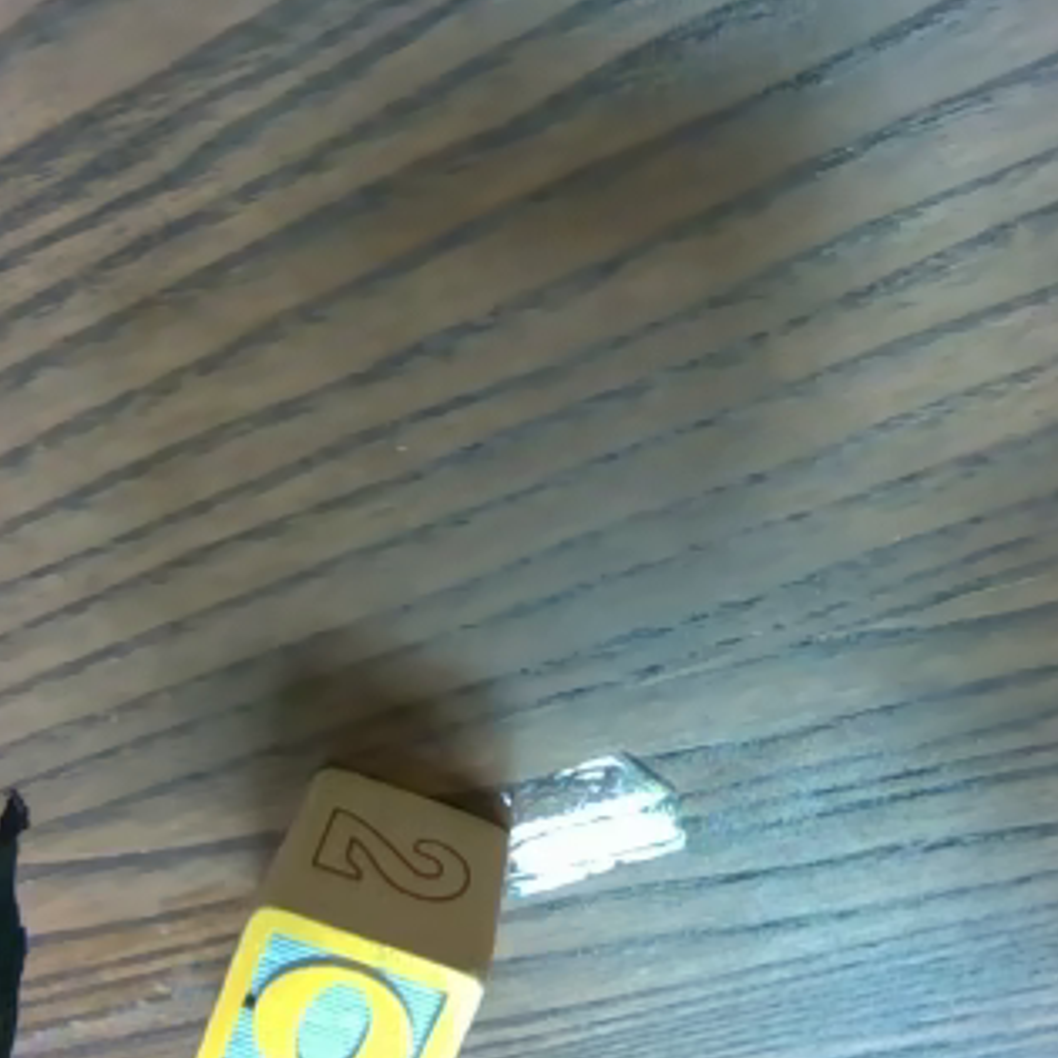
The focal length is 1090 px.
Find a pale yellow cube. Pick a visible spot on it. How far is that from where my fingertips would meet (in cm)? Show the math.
Where the fingertips would meet: at (589, 879), depth ≈ 9.5 cm
Pale yellow cube: at (350, 992), depth ≈ 13.2 cm
Ahead = object depth - fingertip depth = 13.2 - 9.5 = 3.7 cm
Right of the fingertips ≈ -2.9 cm
Down from the fingertips ≈ 2.8 cm
Total distance = √(ahead² + right² + down²) = √(3.7² + (-2.9)² + 2.8²) = 5.5 cm
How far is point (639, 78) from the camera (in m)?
0.125
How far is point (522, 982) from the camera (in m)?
0.168
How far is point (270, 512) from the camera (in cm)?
14.4
